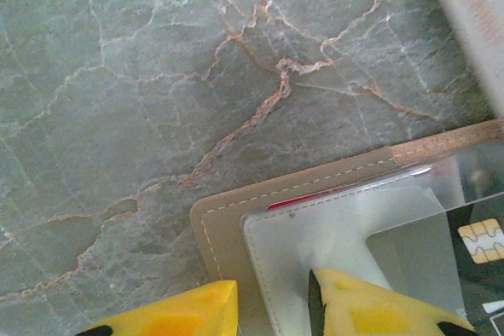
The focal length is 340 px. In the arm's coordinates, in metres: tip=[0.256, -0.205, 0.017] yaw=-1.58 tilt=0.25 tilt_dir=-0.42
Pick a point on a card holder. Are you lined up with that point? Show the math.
Card holder: pixel (221, 223)
Spot straight below the gripper: (271, 278)
Offset right in the picture ≈ -0.014 m
Offset up in the picture ≈ 0.017 m
Picture right, in the arm's axes = (cos(yaw), sin(yaw)) = (cos(-1.58), sin(-1.58)) = (-0.009, -1.000)
Picture up, in the arm's axes = (-sin(yaw), cos(yaw)) = (1.000, -0.009)
Move = offset right · picture right + offset up · picture up = -0.014 · (-0.009, -1.000) + 0.017 · (1.000, -0.009) = (0.017, 0.014) m
New position = tip + move = (0.256, -0.205) + (0.017, 0.014) = (0.273, -0.191) m
Length of the move = √(0.017² + 0.014²) = 0.022 m
Lined up (within 0.02 m)? 0.022 ≥ 0.02, so no
